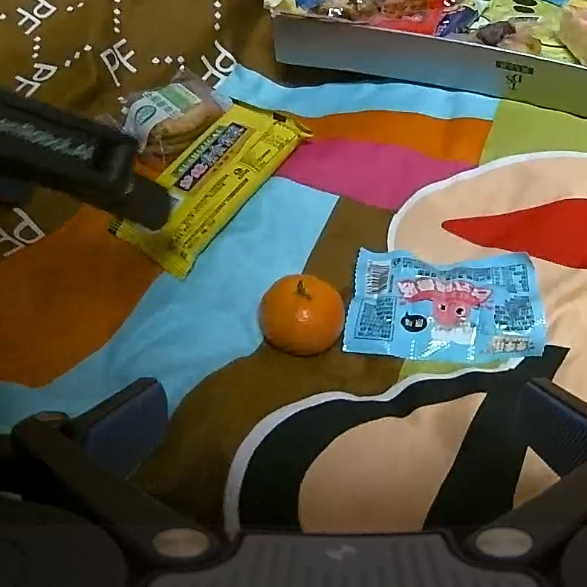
Determine the physical width of the small orange.

36 mm

Where in the image do you see the blue sachet, and how far from the camera (in mm)?

(447, 307), 244 mm

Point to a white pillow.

no white pillow in view

